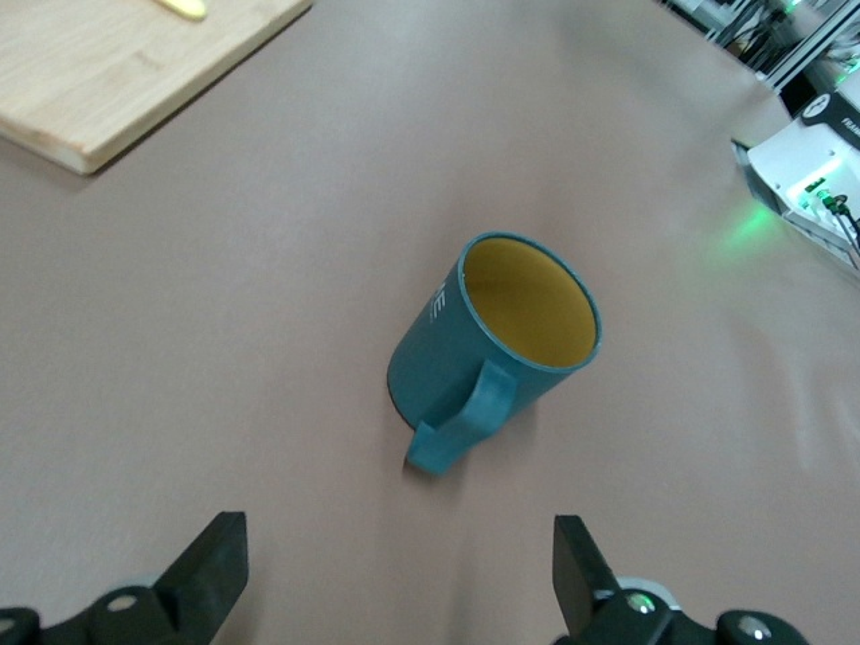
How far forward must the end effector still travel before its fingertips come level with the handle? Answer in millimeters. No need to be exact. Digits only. 79
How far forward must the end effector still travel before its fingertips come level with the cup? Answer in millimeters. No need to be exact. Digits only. 145
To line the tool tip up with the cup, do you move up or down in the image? up
